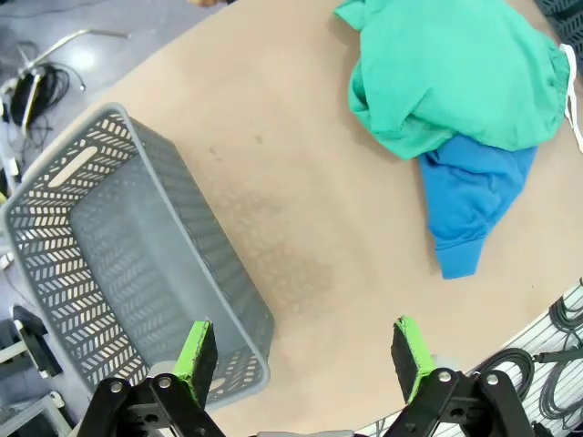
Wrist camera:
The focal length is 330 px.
Input: please estimate depth for the spot at pixel (310, 370)
[A] 395 mm
[B] 253 mm
Output: [A] 395 mm
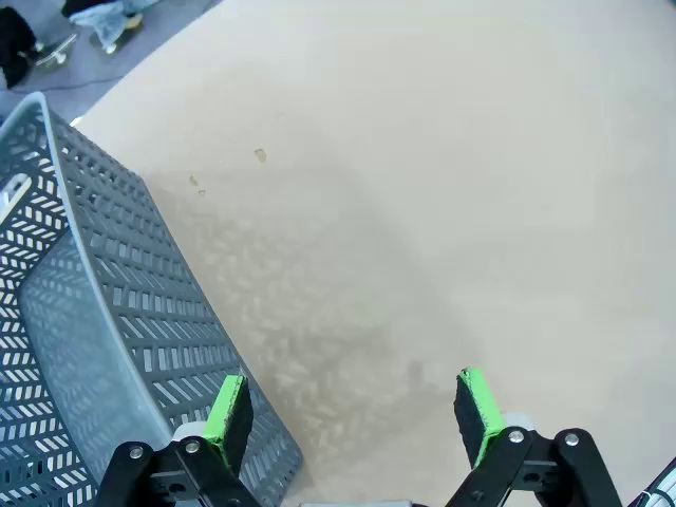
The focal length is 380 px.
Input: please estimate depth for the spot at pixel (362, 333)
[A] 586 mm
[B] 247 mm
[C] 381 mm
Output: [B] 247 mm
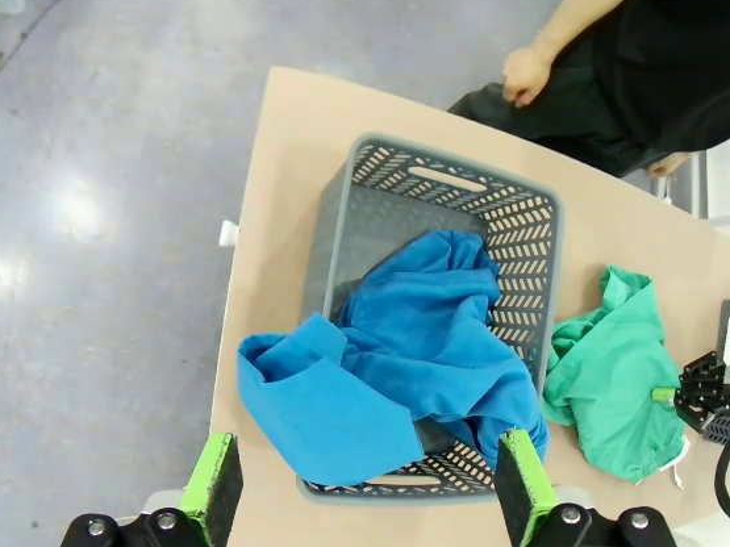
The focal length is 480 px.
Input: please estimate depth for the spot at pixel (113, 191)
[A] 5224 mm
[B] 1957 mm
[C] 3197 mm
[D] 1198 mm
Output: [D] 1198 mm
